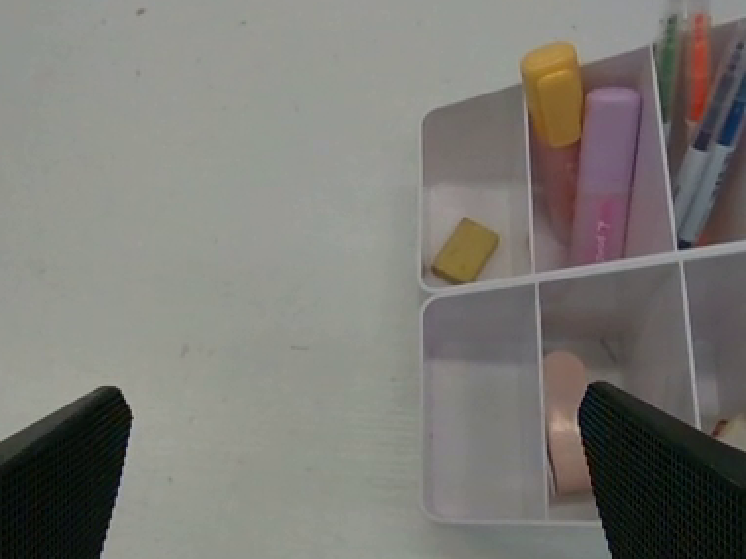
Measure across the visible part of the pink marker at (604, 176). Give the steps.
Actual size: about 2.3 cm
Endpoints: (577, 173), (630, 179)
Size in the image = sqrt((630 - 577)^2 + (179 - 173)^2) = 53 px
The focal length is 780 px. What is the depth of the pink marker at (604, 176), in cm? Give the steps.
Distance = focal length * actual size / size in the image = 780 * 2.3 / 53 = 33.8 cm
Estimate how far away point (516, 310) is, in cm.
34.1
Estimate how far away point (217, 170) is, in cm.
45.2
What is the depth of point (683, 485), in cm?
10.4
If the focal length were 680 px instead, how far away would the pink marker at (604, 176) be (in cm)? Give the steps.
Distance = focal length * actual size / size in the image = 680 * 2.3 / 53 = 29.5 cm
